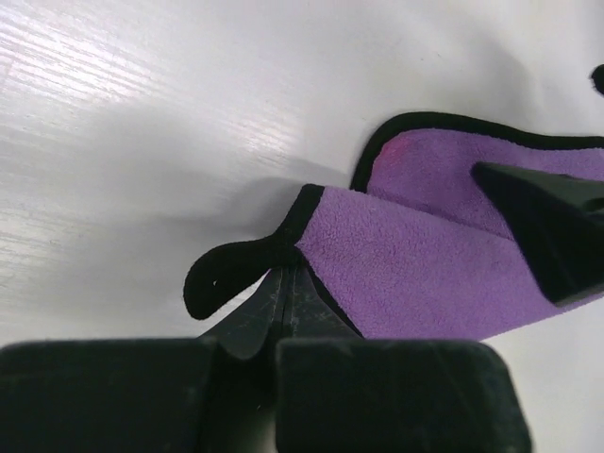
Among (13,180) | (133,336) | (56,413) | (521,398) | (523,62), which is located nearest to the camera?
(56,413)

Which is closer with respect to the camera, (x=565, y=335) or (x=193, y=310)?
(x=193, y=310)

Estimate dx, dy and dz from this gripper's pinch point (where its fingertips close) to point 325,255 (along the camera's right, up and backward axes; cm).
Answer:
(1.5, 0.5, -2.1)

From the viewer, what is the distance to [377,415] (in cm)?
3.0

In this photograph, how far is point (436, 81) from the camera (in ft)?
0.64

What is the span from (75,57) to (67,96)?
1.4 centimetres

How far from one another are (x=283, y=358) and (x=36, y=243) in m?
0.14

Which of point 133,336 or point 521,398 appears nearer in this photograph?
point 133,336

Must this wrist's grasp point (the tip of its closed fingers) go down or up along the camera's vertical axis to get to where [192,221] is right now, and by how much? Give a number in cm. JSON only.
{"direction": "up", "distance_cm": 2.1}

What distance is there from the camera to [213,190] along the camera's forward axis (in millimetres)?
158

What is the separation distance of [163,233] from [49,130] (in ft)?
0.18

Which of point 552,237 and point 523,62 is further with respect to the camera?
point 523,62

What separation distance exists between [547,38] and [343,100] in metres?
0.15

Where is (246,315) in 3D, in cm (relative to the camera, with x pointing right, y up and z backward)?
(-1.4, -2.1, -9.1)

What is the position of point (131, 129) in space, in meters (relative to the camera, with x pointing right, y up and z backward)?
(-0.065, 0.039, -0.139)

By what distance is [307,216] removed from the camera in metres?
0.17

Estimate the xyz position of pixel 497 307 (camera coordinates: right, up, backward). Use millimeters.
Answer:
(123, -48, -233)

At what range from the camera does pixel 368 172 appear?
189 millimetres

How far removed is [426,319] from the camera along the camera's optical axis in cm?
21.3

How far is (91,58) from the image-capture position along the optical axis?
0.420 ft

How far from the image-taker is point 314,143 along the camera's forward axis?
17.3 centimetres

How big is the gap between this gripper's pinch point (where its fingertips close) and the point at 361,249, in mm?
45

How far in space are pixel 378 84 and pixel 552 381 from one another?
0.32 m

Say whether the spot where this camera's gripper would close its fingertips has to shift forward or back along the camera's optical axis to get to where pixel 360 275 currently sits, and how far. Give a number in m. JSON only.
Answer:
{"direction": "forward", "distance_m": 0.034}

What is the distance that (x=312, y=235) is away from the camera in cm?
16.5

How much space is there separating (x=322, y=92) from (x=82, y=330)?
144mm

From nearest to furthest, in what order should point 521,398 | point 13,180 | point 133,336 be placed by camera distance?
point 13,180 < point 133,336 < point 521,398
